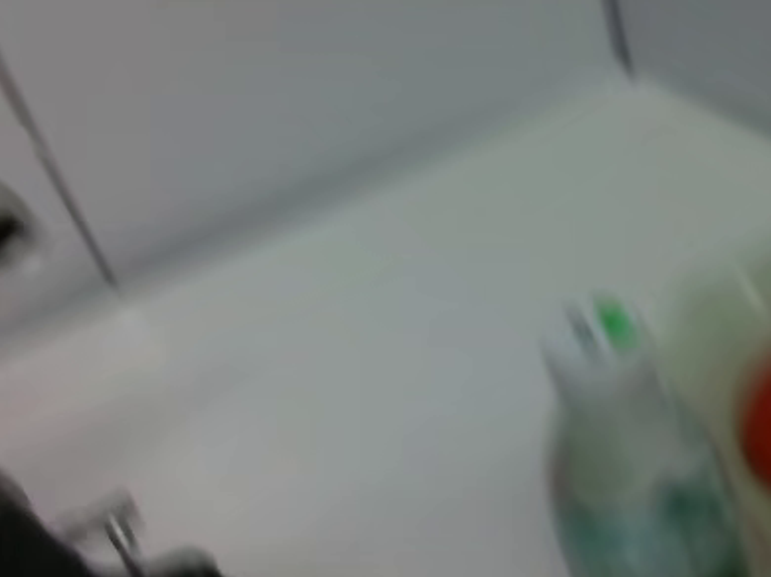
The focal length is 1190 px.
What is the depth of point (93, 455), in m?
0.699
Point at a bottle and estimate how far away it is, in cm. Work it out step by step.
Pixel: (641, 500)
Edge pixels: (553, 503), (721, 468)
Span in pixels = sqrt((721 - 553)^2 + (503 - 468)^2) = 172 px
True span ≈ 5.5 cm
Distance = focal length * true span / span in pixels = 1190 * 5.5 / 172 = 38.1 cm
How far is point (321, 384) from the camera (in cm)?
70.7
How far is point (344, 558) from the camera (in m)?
0.572
